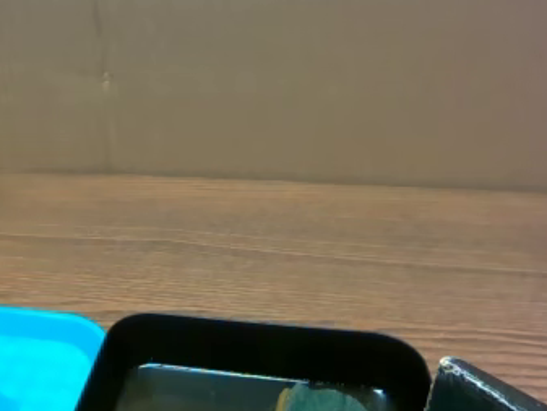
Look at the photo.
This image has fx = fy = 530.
[request] Looking at this photo, what's the depth of point x=375, y=384? In centimetres, please. Digits only.
[reply] 34.2
[request] Point x=2, y=380 closer than point x=327, y=122? (Y/N)
[reply] Y
[request] How much greater is the camera distance to point x=539, y=164 than to point x=367, y=379? In centimetres, please. Digits only.
[reply] 30.8
